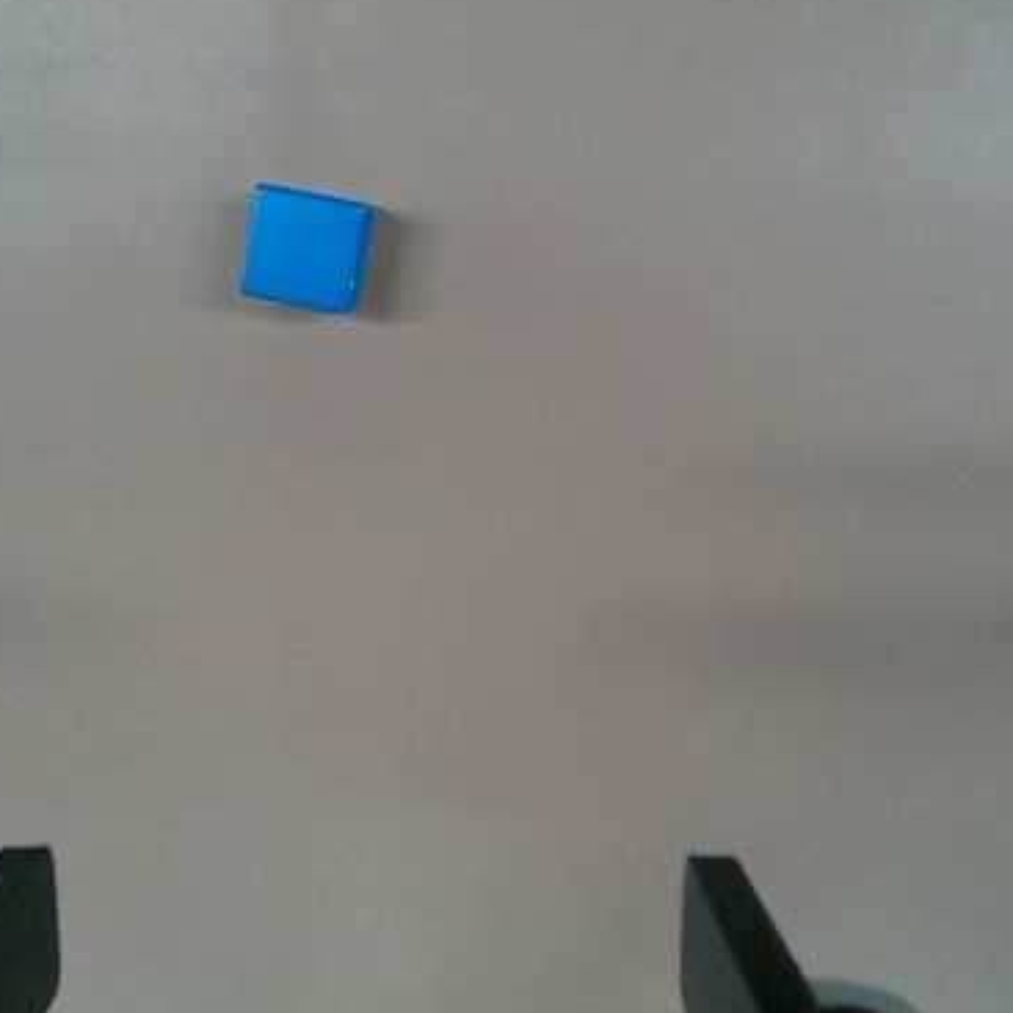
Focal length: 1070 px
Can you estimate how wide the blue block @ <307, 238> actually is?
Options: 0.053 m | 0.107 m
0.053 m

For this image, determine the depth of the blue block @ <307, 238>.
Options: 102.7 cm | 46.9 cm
46.9 cm

